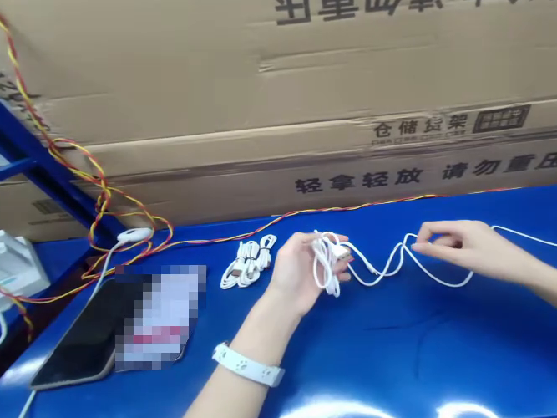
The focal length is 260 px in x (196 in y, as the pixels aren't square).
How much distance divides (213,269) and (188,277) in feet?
0.12

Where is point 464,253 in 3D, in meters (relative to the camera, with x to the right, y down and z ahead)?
(0.184, 0.059, 0.244)

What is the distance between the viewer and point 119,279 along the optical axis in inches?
17.42

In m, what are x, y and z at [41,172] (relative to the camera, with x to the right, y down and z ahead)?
(-0.379, -0.081, 0.488)

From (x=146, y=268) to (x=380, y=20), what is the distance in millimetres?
533

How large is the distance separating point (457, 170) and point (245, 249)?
0.41m

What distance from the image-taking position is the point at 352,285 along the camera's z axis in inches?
14.15

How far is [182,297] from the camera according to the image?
44.4cm

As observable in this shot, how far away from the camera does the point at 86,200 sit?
0.53 meters

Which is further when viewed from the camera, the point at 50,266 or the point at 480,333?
the point at 50,266

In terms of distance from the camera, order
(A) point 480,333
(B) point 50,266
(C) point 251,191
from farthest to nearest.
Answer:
(B) point 50,266 > (C) point 251,191 > (A) point 480,333

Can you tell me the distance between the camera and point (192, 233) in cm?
54.6

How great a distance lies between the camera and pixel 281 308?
27.0cm

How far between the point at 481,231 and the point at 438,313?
0.464 ft

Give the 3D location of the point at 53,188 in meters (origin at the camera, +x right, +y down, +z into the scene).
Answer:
(-0.376, -0.051, 0.512)

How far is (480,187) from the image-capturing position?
46.5 centimetres

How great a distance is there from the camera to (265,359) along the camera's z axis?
0.26m

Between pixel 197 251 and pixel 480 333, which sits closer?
pixel 480 333

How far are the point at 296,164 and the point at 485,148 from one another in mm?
323

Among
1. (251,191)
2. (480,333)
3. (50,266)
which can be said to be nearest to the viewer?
(480,333)

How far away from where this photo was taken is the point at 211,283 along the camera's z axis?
0.43 m

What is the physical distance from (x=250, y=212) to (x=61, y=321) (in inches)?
12.63
